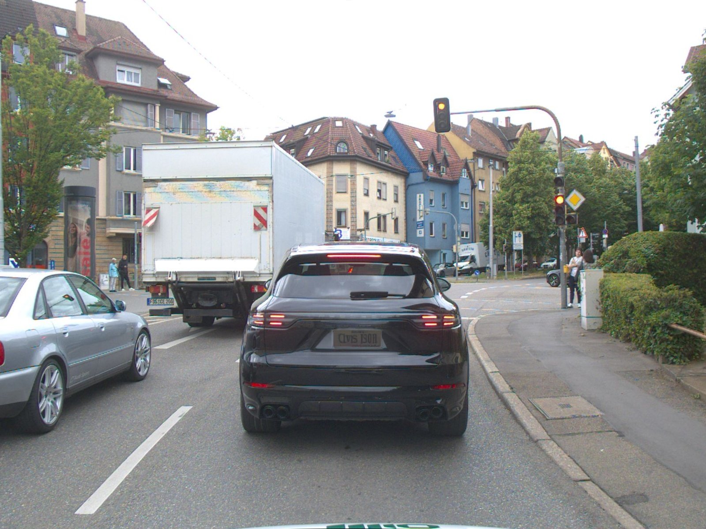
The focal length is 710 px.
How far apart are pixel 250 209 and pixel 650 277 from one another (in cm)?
726

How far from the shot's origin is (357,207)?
228 ft

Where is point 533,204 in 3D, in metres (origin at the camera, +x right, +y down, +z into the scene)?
(16.14, -5.11, 63.76)

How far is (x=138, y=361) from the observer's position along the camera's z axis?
8.73 meters

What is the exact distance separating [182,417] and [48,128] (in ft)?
77.1

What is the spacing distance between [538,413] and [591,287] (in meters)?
6.68

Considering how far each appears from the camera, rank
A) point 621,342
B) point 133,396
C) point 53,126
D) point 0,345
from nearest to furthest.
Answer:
point 0,345
point 133,396
point 621,342
point 53,126

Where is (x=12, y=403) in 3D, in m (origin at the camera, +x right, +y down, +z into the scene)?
(-2.70, 1.05, 5.62)

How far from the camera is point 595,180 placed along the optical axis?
75.3 metres

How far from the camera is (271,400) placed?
219 inches

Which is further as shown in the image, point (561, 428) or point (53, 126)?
point (53, 126)

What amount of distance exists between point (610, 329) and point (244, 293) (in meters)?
6.58

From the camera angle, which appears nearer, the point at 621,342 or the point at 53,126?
the point at 621,342

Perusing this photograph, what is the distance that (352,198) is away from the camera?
6916 centimetres

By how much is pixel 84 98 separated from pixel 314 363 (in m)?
26.0

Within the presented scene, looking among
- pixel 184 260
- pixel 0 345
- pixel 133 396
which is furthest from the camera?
pixel 184 260

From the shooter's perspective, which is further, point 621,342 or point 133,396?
point 621,342

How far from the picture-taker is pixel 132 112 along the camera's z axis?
5387 cm

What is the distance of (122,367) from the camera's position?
801cm

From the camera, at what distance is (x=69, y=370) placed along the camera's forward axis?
6.16 metres

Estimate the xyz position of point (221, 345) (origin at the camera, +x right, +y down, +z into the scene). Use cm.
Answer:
(-230, 136, 1241)

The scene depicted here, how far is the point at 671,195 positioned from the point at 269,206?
405 inches

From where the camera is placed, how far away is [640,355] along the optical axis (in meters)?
9.60
